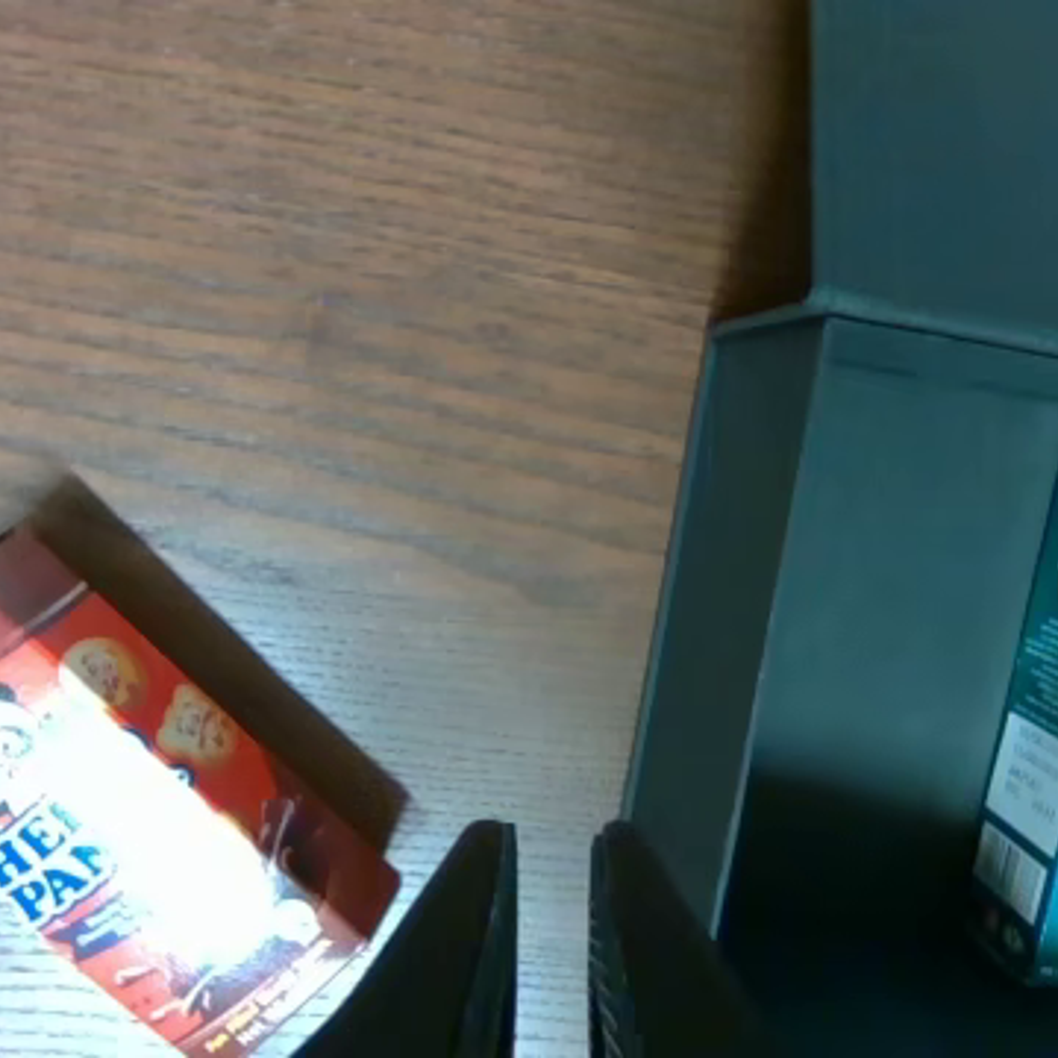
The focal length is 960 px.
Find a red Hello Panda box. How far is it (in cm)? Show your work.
Location: (22, 730)
Edge pixels: (13, 909), (207, 700)
Span in pixels = sqrt((207 - 13)^2 + (909 - 700)^2) = 285 px
Actual span: about 7.0 cm
Distance = focal length * actual span / span in pixels = 960 * 7.0 / 285 = 23.6 cm
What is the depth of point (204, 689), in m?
0.279
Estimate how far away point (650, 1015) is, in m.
0.059
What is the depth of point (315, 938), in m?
0.251
